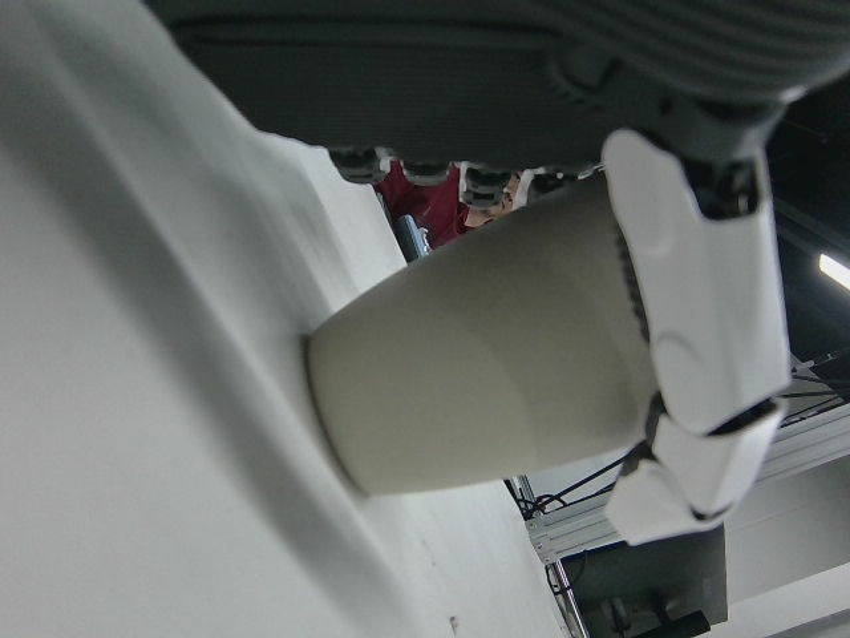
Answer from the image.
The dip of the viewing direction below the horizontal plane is 5°.
